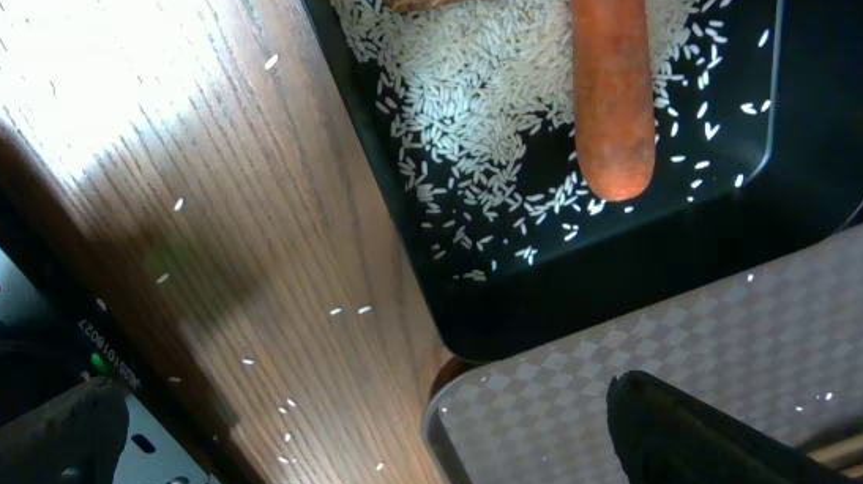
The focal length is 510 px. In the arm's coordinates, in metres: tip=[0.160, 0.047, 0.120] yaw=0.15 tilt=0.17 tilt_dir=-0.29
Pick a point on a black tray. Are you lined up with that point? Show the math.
Black tray: at (650, 253)
Going straight down, the gripper lands at: (317, 139)
Offset right in the image ≈ 0.155 m
Offset up in the image ≈ -0.058 m
Image right, in the arm's axes = (cos(yaw), sin(yaw)) = (cos(0.15), sin(0.15)) = (0.989, 0.149)
Image up, in the arm's axes = (-sin(yaw), cos(yaw)) = (-0.149, 0.989)
Move = offset right * image right + offset up * image up = 0.155 * (0.989, 0.149) + (-0.058) * (-0.149, 0.989) = (0.162, -0.034) m
Target = tip + move = (0.160, 0.047) + (0.162, -0.034) = (0.322, 0.013) m
Length of the move = sqrt(0.162^2 + (-0.034)^2) = 0.166 m
Lined up (within 0.02 m)? 0.166 >= 0.02, so no
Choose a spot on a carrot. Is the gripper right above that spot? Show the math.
Carrot: at (614, 126)
Going straight down, the gripper lands at: (317, 139)
Offset right in the image ≈ 0.108 m
Offset up in the image ≈ 0.013 m
Image right, in the arm's axes = (cos(yaw), sin(yaw)) = (cos(0.15), sin(0.15)) = (0.989, 0.149)
Image up, in the arm's axes = (-sin(yaw), cos(yaw)) = (-0.149, 0.989)
Move = offset right * image right + offset up * image up = 0.108 * (0.989, 0.149) + 0.013 * (-0.149, 0.989) = (0.105, 0.029) m
Target = tip + move = (0.160, 0.047) + (0.105, 0.029) = (0.265, 0.076) m
Length of the move = sqrt(0.105^2 + 0.029^2) = 0.109 m
Lined up (within 0.02 m)? 0.109 >= 0.02, so no
